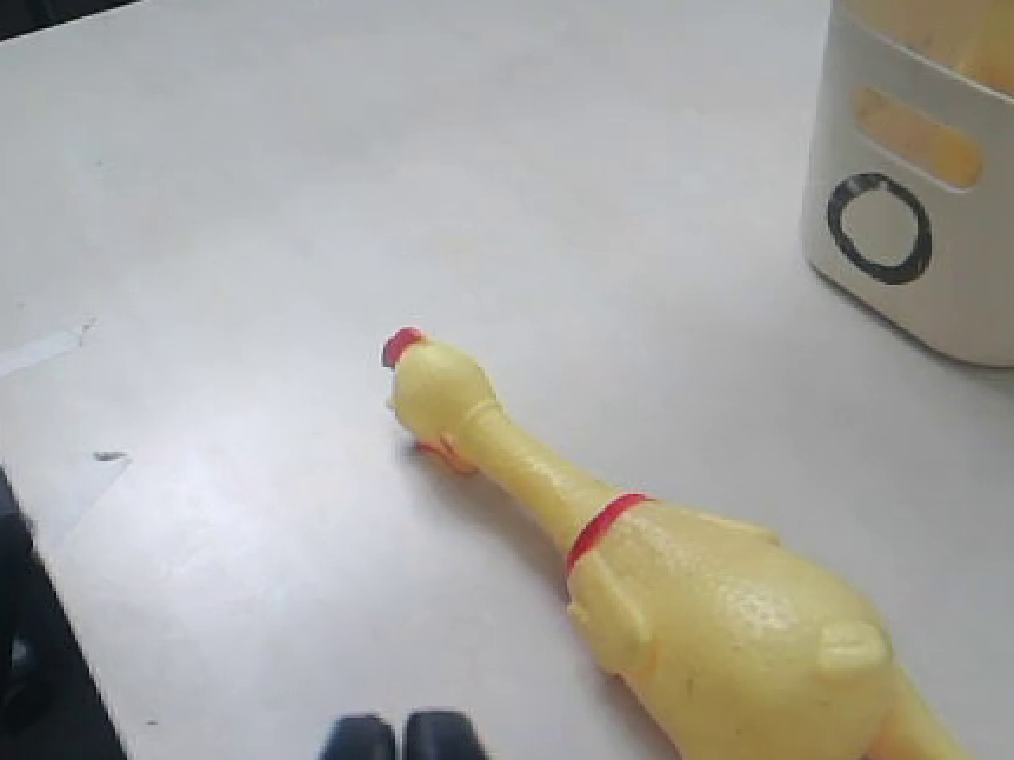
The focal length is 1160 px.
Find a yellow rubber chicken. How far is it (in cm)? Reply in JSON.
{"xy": [749, 652], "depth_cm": 39.6}
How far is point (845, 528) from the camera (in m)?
0.516
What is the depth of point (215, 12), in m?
0.908
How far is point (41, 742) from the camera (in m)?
0.554
